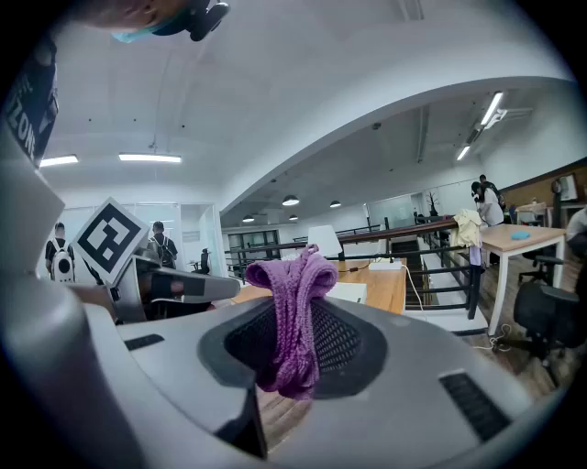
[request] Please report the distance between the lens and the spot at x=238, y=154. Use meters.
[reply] roughly 2.819 meters
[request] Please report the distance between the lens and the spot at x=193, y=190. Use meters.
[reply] roughly 3.145 meters
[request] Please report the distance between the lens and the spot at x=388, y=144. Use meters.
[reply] roughly 3.008 meters
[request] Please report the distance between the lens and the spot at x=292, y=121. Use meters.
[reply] roughly 1.689 meters
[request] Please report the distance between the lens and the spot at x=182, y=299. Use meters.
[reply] roughly 0.109 meters
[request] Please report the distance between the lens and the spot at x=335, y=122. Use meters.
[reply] roughly 1.259 meters
